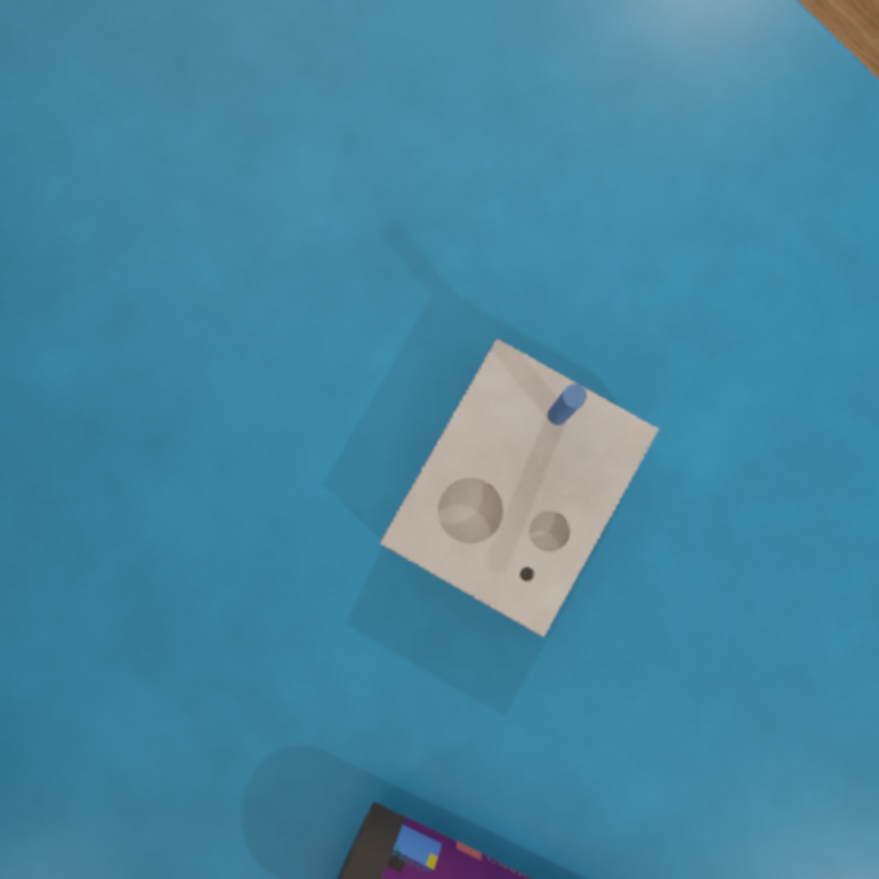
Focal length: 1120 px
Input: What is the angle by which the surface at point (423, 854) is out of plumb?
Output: Around 38°.
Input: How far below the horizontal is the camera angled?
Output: Around 85°.
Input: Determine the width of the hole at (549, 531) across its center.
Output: Around 1.9 centimetres.
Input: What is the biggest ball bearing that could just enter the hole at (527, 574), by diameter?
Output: Around 0.7 centimetres.
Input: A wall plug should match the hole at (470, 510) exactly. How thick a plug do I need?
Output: Around 3.0 centimetres.
